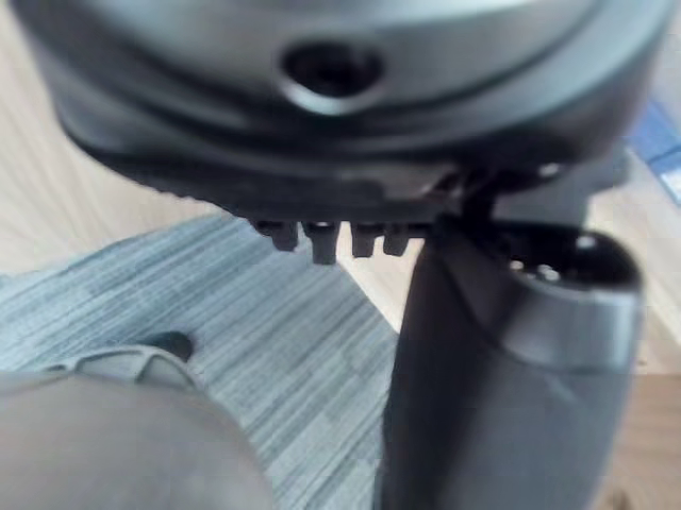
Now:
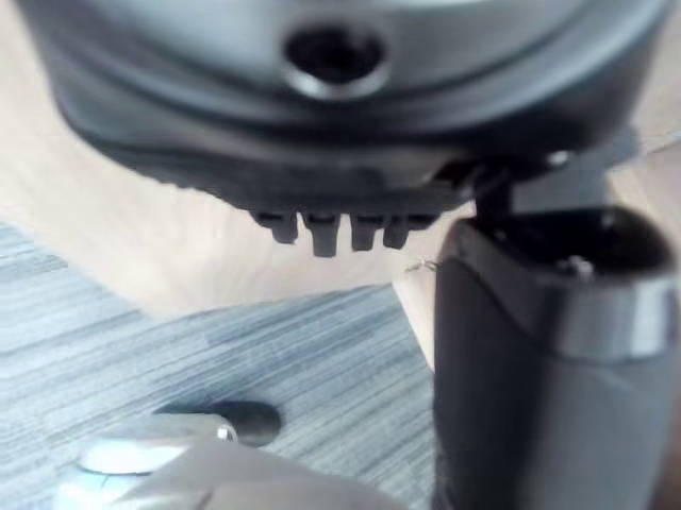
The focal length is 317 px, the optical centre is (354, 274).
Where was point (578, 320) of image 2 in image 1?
moved
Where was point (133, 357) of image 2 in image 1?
[9, 325]
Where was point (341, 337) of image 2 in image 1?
[241, 257]
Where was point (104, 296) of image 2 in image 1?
out of view
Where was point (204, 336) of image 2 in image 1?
[83, 288]
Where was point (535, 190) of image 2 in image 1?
moved
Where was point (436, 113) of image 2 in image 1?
moved
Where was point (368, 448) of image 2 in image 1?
[296, 351]
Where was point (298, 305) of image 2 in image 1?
[185, 236]
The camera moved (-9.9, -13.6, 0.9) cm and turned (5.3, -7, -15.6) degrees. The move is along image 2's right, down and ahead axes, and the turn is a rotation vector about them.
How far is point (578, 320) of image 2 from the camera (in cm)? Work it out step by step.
Same point in image 1: it moved, so can't triangulate
Depth ≈ 4.4 cm
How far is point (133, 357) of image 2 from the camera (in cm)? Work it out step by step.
Same point in image 1: (9, 325)
Lens distortion: small
Corrected for the turn = (9, 325) rotated by (-5.3, 7, 15.6) degrees = (78, 267)
Shift in y = 267 - 357 = -90 px
Pixels from centre = 267 - 274 = -7 px
Depth = (focal length × move down - pixels from centre × move ahead) / shift = (317 × (-13.6) - (-7) × 0.9) / (-90) = (-4311.2 - (-6.3)) / (-90) = -4304.9 / (-90) = 47.8 cm
